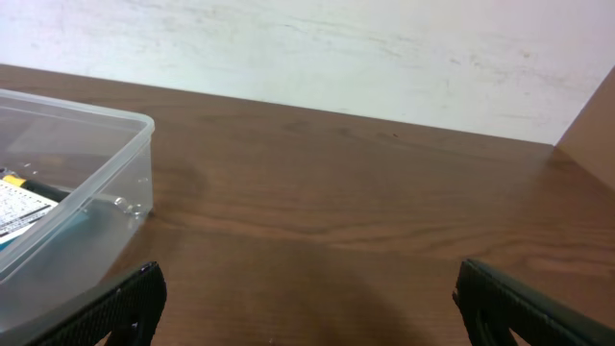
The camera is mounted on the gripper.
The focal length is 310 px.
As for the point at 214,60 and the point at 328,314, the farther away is the point at 214,60.
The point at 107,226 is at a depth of 29 cm.
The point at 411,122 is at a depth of 60 cm.
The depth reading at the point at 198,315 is 24 cm.
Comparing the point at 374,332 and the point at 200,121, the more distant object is the point at 200,121.
